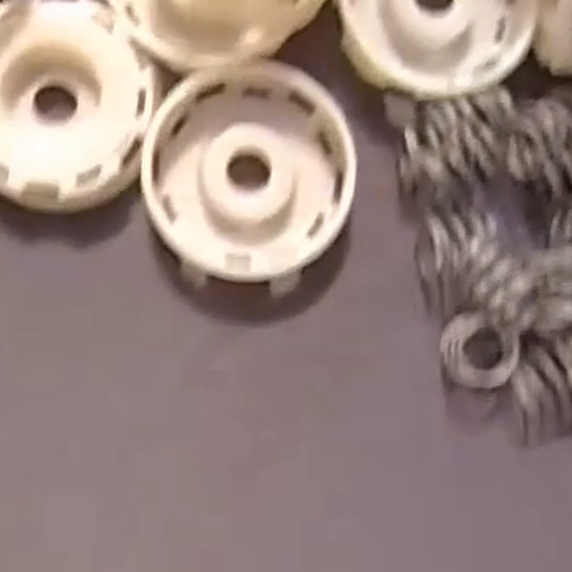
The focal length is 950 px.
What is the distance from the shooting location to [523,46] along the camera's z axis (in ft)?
1.054

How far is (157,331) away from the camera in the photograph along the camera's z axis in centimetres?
32.3

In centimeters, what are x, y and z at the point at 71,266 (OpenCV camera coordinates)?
(-7.2, -0.7, 32.2)

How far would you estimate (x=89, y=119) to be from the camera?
0.314 meters

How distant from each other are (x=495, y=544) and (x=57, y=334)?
0.171 metres

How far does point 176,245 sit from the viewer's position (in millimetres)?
323

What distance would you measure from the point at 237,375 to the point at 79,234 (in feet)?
0.235

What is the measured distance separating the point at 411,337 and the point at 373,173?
0.058m

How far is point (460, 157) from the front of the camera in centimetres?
31.3

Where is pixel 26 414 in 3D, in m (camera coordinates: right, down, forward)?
(-0.087, 0.043, 0.318)

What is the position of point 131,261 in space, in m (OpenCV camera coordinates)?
(-0.052, -0.008, 0.323)

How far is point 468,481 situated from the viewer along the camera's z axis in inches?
13.19

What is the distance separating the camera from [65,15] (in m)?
0.306

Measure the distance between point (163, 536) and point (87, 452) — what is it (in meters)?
0.039

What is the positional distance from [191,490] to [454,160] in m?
0.141

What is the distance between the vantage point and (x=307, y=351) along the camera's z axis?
1.074ft

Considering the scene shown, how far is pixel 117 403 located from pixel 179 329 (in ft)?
0.106

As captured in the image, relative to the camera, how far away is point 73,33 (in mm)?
306
